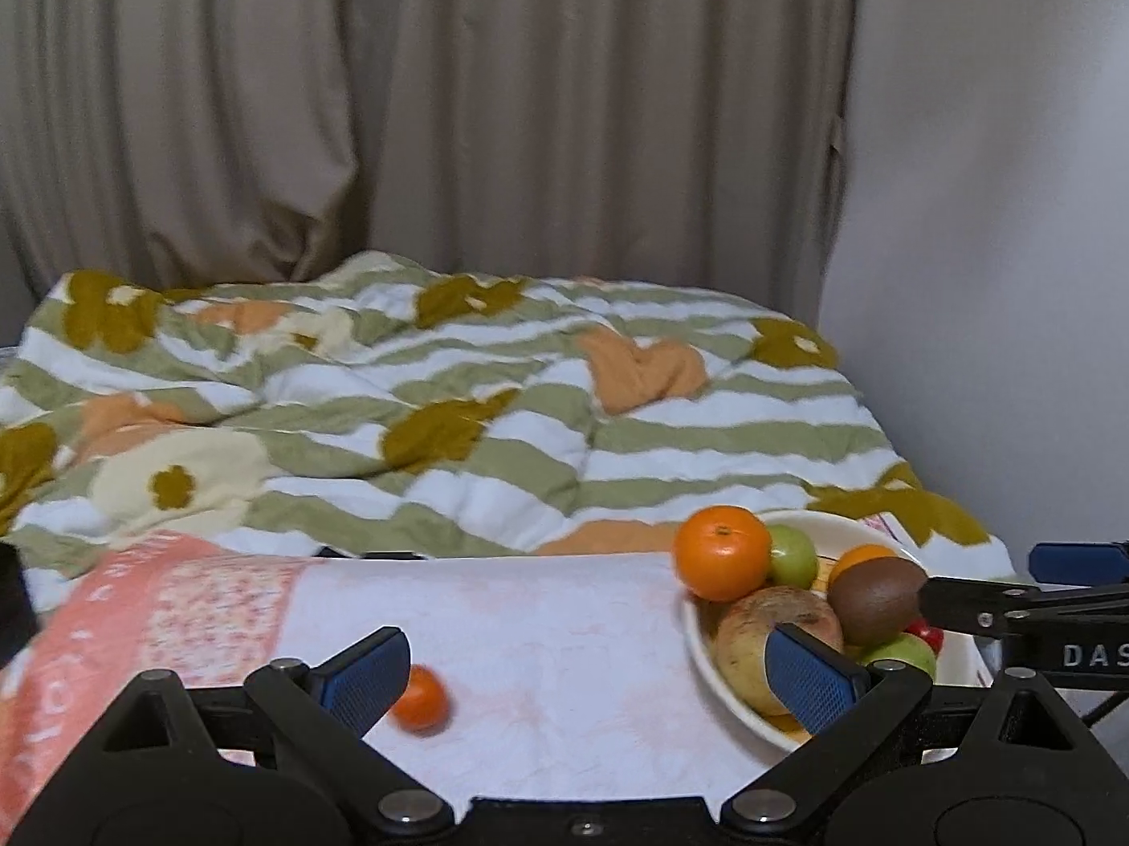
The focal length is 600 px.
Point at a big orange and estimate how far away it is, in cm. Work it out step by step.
Location: (720, 545)
Edges: (673, 553), (770, 553)
Apparent size = 770 - 673 = 97 px
Actual size ≈ 5.6 cm
Distance from the camera = focal length * actual size / apparent size = 600 * 5.6 / 97 = 34.6 cm
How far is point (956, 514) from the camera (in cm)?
59.9
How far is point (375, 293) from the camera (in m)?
1.096
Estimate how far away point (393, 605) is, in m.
0.369
